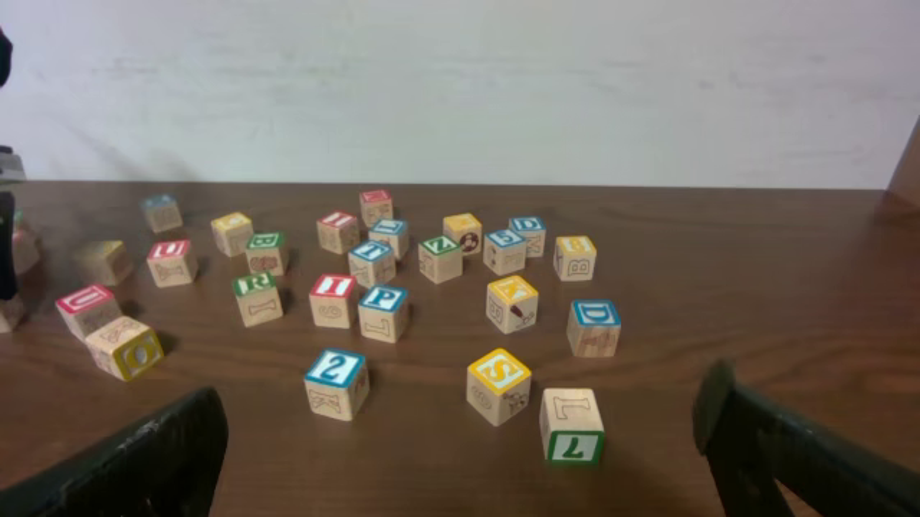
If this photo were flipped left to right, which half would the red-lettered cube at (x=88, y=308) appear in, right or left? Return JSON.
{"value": "right"}
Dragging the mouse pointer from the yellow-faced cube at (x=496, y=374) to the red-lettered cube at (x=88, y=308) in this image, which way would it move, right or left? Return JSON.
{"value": "left"}
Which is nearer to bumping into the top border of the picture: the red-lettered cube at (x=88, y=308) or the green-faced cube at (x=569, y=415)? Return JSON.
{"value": "the red-lettered cube"}
